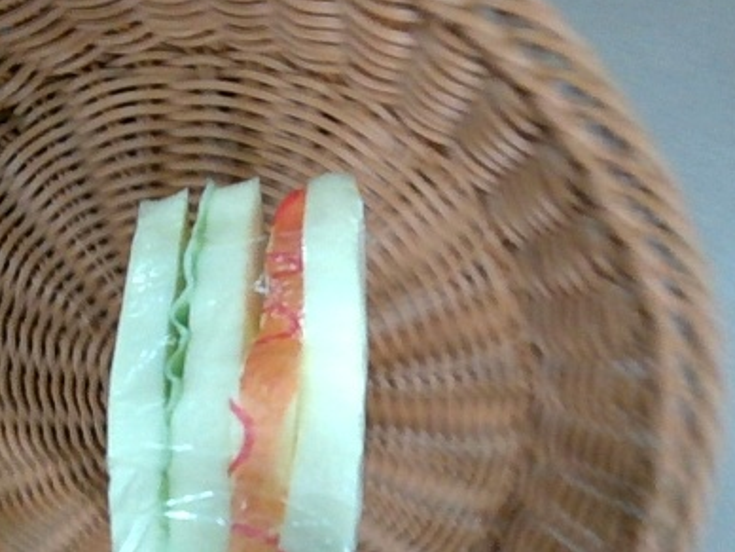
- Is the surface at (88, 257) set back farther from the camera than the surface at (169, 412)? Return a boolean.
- True
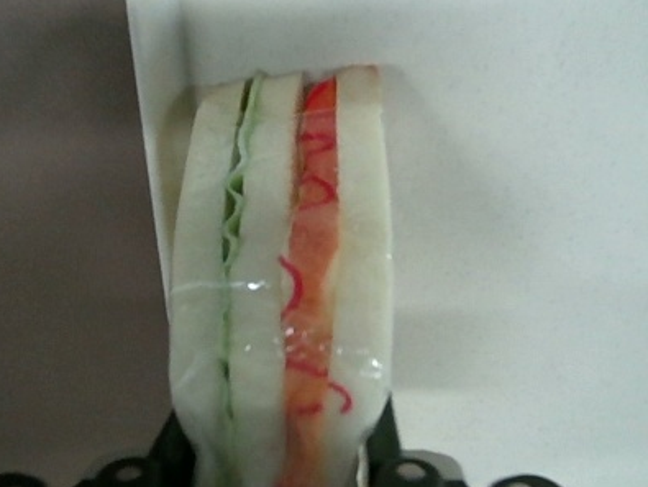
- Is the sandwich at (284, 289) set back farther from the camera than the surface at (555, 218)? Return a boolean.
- False
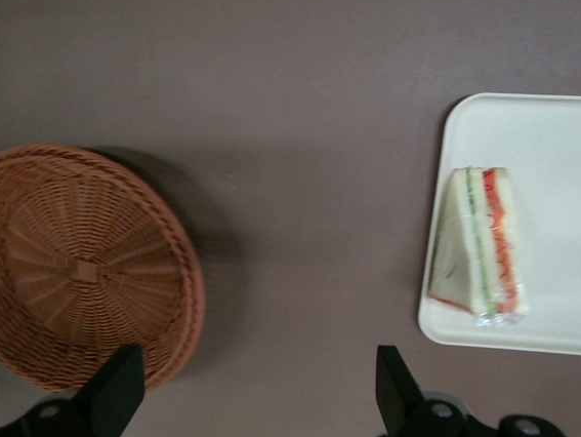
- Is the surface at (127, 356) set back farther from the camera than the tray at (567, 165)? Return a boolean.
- False
